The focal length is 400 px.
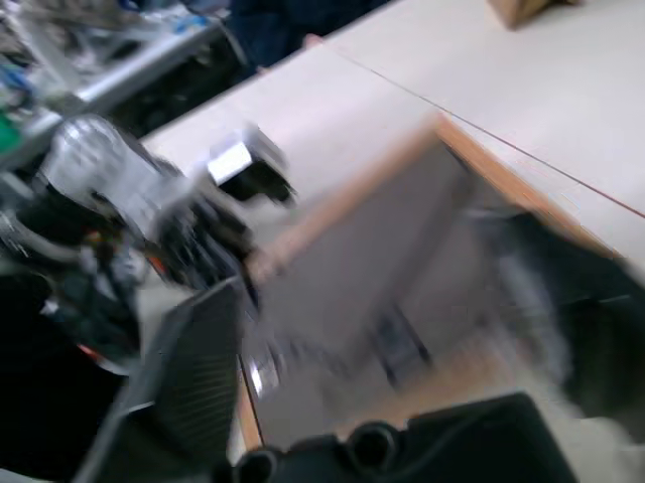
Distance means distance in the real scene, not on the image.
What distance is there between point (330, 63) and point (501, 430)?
25.85 inches

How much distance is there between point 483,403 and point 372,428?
0.052ft

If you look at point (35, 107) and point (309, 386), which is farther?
point (35, 107)

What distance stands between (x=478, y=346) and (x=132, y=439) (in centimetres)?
16.5

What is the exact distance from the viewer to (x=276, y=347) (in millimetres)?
239

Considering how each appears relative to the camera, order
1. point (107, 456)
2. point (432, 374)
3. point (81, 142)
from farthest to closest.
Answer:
point (81, 142), point (432, 374), point (107, 456)

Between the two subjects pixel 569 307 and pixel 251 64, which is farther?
pixel 251 64

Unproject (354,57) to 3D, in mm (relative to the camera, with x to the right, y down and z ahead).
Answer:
(56, -277, 598)

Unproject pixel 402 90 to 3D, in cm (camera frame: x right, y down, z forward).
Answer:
(11.1, -19.6, 51.5)

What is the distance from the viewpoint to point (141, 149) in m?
0.288

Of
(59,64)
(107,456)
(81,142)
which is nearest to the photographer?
(107,456)

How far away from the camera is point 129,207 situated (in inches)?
10.74

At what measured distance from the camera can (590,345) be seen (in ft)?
0.213

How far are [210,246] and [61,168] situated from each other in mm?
129

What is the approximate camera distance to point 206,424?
7.8 centimetres

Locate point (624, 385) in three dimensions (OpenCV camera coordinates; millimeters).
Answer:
(49, 23, 63)

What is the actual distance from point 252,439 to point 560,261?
0.182 metres

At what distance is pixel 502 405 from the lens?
0.180ft

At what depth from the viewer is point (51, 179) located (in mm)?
302

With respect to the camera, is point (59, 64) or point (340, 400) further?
point (59, 64)

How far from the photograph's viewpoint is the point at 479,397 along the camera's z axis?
168 mm

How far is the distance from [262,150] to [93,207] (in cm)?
13.8

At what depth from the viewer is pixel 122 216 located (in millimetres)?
288
